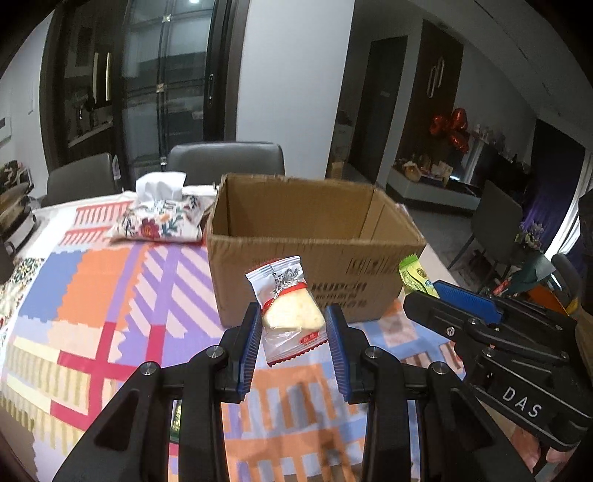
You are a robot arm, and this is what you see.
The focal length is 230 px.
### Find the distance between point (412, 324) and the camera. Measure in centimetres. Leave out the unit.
31.9

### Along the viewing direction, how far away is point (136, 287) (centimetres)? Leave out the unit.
30.8

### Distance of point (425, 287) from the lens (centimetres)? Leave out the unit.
13.1

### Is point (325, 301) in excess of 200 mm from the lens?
Yes.

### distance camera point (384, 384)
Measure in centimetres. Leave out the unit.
6.2

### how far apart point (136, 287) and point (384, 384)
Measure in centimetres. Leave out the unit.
37.9

